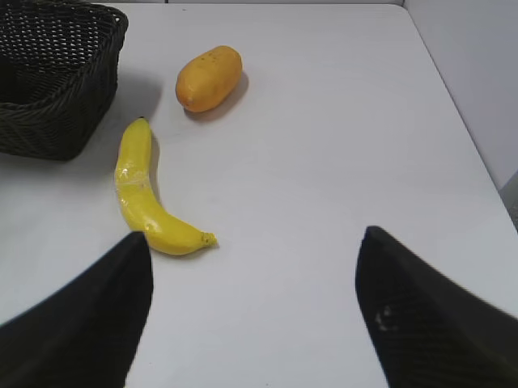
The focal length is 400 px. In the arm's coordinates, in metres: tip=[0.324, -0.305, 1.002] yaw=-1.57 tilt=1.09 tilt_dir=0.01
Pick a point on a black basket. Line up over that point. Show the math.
Black basket: pixel (73, 97)
Going straight down, the gripper lands: below the picture
Offset right in the picture ≈ -0.155 m
Offset up in the picture ≈ 0.216 m
Picture right, in the arm's axes = (cos(yaw), sin(yaw)) = (cos(-1.57), sin(-1.57)) = (0.001, -1.000)
Picture up, in the arm's axes = (-sin(yaw), cos(yaw)) = (1.000, 0.001)
Move = offset right * picture right + offset up * picture up = -0.155 * (0.001, -1.000) + 0.216 * (1.000, 0.001) = (0.216, 0.155) m
Goal = tip + move = (0.324, -0.305) + (0.216, 0.155) = (0.540, -0.150) m
Length of the move = sqrt(0.216^2 + 0.155^2) = 0.266 m
Lined up before the move (within 0.02 m)? 0.266 >= 0.02, so no
